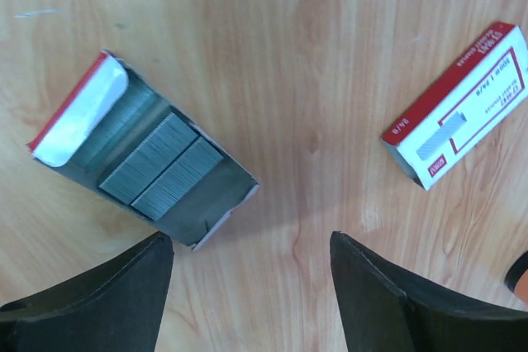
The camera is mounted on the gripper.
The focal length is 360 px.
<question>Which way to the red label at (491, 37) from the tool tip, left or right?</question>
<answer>Right for the red label at (491, 37).</answer>
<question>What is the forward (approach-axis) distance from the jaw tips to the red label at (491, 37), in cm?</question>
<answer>7 centimetres in the pointing direction.</answer>
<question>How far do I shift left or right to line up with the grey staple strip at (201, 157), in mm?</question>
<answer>It comes to 13 millimetres left.</answer>
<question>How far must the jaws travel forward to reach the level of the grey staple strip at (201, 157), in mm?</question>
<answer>11 millimetres or so.</answer>
